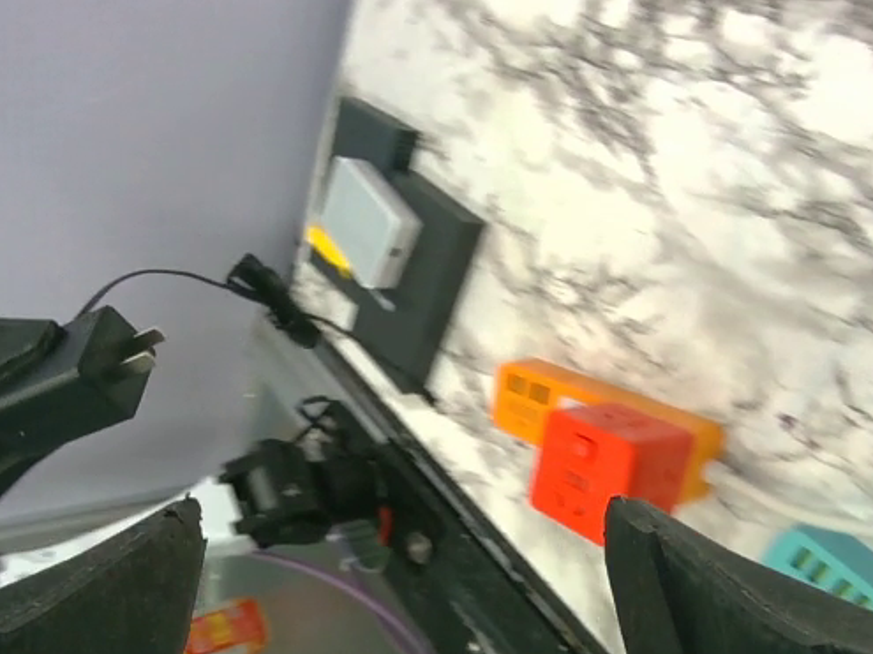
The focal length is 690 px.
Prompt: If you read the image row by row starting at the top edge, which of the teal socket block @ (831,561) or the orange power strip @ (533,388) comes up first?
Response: the orange power strip

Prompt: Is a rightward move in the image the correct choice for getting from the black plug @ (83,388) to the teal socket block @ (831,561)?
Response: yes

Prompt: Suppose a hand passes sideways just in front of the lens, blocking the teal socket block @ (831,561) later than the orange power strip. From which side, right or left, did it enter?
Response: left

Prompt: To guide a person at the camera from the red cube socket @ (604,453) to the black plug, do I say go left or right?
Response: left

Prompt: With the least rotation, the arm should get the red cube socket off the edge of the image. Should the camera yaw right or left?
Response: left

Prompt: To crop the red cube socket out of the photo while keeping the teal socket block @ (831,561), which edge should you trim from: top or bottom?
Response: top

